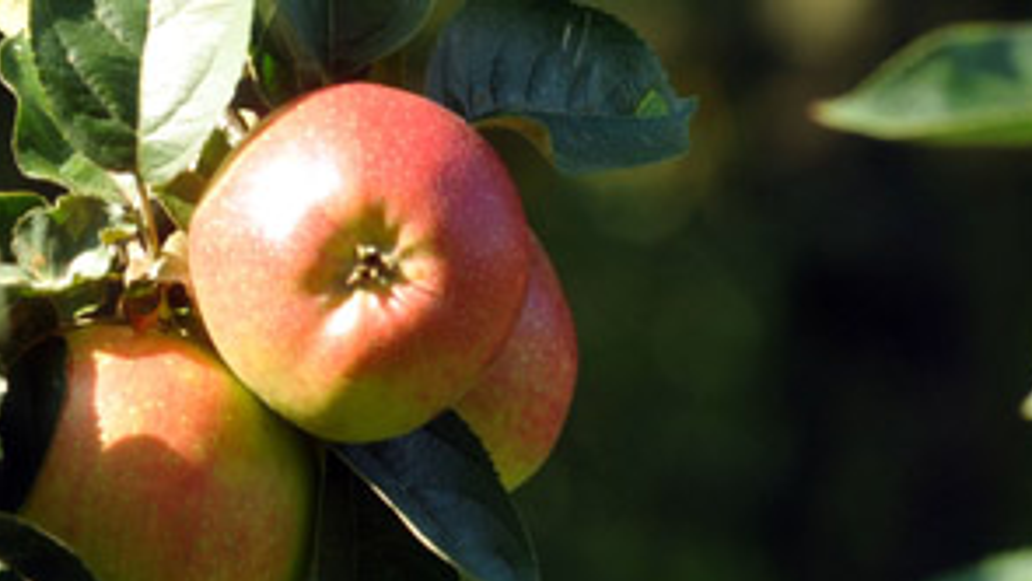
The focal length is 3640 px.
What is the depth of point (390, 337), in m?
0.71
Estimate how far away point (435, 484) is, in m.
0.75
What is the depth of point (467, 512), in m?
0.74
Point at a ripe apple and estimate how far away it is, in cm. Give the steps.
Location: (362, 260)
Edges: (327, 439), (390, 89)
Apparent size = √((390 − 327)² + (439 − 89)²) = 356 px
Physical size ≈ 7.0 cm
Distance = focal length × physical size ÷ apparent size = 3640 × 7.0 ÷ 356 = 71.6 cm
